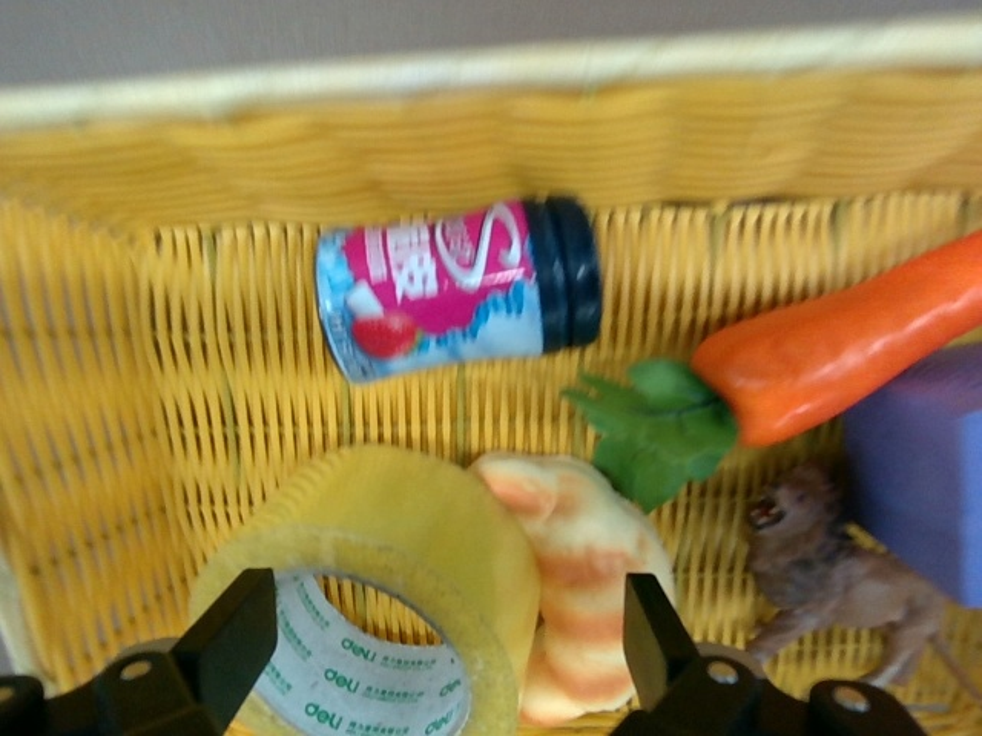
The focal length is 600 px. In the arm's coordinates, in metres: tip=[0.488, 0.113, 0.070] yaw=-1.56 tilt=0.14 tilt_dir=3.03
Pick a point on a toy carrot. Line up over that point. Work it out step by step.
Toy carrot: at (843, 353)
Where the gripper would land: (457, 567)
Offset right in the picture: about 0.117 m
Offset up in the picture: about 0.058 m
Picture right, in the arm's axes = (cos(yaw), sin(yaw)) = (cos(-1.56), sin(-1.56)) = (0.011, -1.000)
Picture up, in the arm's axes = (-sin(yaw), cos(yaw)) = (1.000, 0.011)
Move = offset right * picture right + offset up * picture up = 0.117 * (0.011, -1.000) + 0.058 * (1.000, 0.011) = (0.059, -0.116) m
Goal = tip + move = (0.488, 0.113) + (0.059, -0.116) = (0.547, -0.003) m
Length of the move = sqrt(0.059^2 + (-0.116)^2) = 0.130 m
Lined up before moving (within 0.02 m)? 0.130 >= 0.02, so no
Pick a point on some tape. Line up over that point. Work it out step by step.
Tape: at (382, 568)
Where the gripper would land: (457, 567)
Offset right in the picture: about -0.021 m
Offset up in the picture: about 0.003 m
Picture right, in the arm's axes = (cos(yaw), sin(yaw)) = (cos(-1.56), sin(-1.56)) = (0.011, -1.000)
Picture up, in the arm's axes = (-sin(yaw), cos(yaw)) = (1.000, 0.011)
Move = offset right * picture right + offset up * picture up = -0.021 * (0.011, -1.000) + 0.003 * (1.000, 0.011) = (0.003, 0.021) m
Goal = tip + move = (0.488, 0.113) + (0.003, 0.021) = (0.491, 0.134) m
Length of the move = sqrt(0.003^2 + 0.021^2) = 0.021 m
Lined up before moving (within 0.02 m)? 0.021 >= 0.02, so no
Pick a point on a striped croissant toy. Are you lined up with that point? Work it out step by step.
Striped croissant toy: at (582, 591)
Where the gripper would land: (457, 567)
Offset right in the picture: about 0.040 m
Offset up in the picture: about -0.026 m
Picture right, in the arm's axes = (cos(yaw), sin(yaw)) = (cos(-1.56), sin(-1.56)) = (0.011, -1.000)
Picture up, in the arm's axes = (-sin(yaw), cos(yaw)) = (1.000, 0.011)
Move = offset right * picture right + offset up * picture up = 0.040 * (0.011, -1.000) + (-0.026) * (1.000, 0.011) = (-0.026, -0.040) m
Goal = tip + move = (0.488, 0.113) + (-0.026, -0.040) = (0.462, 0.073) m
Length of the move = sqrt((-0.026)^2 + (-0.040)^2) = 0.048 m
Lined up (within 0.02 m)? 0.048 >= 0.02, so no
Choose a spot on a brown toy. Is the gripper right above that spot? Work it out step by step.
Brown toy: at (837, 591)
Where the gripper would land: (457, 567)
Offset right in the picture: about 0.131 m
Offset up in the picture: about -0.030 m
Picture right, in the arm's axes = (cos(yaw), sin(yaw)) = (cos(-1.56), sin(-1.56)) = (0.011, -1.000)
Picture up, in the arm's axes = (-sin(yaw), cos(yaw)) = (1.000, 0.011)
Move = offset right * picture right + offset up * picture up = 0.131 * (0.011, -1.000) + (-0.030) * (1.000, 0.011) = (-0.029, -0.131) m
Goal = tip + move = (0.488, 0.113) + (-0.029, -0.131) = (0.459, -0.018) m
Length of the move = sqrt((-0.029)^2 + (-0.131)^2) = 0.134 m
Lined up (within 0.02 m)? 0.134 >= 0.02, so no
